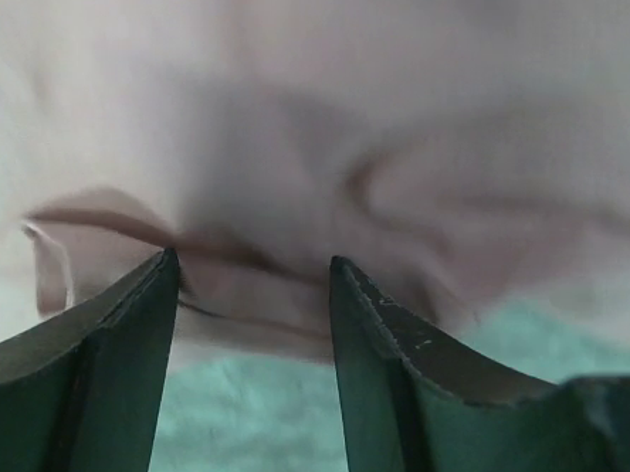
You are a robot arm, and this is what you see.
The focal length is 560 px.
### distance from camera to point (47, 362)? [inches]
2.9 in

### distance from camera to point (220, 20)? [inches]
5.0 in

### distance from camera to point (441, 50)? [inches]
5.1 in

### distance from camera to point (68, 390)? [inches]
2.9 in

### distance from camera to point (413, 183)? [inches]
6.0 in

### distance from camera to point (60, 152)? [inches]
5.9 in

